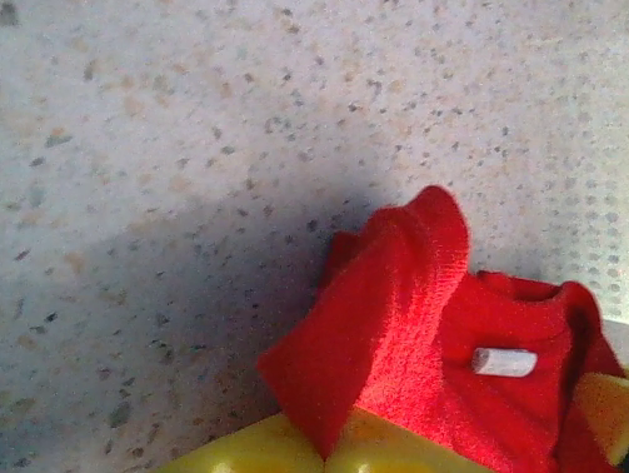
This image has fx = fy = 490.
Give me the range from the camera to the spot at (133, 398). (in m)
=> 0.097
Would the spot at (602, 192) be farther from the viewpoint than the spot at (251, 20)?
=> Yes
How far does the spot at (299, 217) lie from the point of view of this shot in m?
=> 0.123
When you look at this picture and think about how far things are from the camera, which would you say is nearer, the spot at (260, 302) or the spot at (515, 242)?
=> spot at (260, 302)
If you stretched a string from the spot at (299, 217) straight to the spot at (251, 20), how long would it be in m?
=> 0.046
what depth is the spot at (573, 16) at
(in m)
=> 0.230
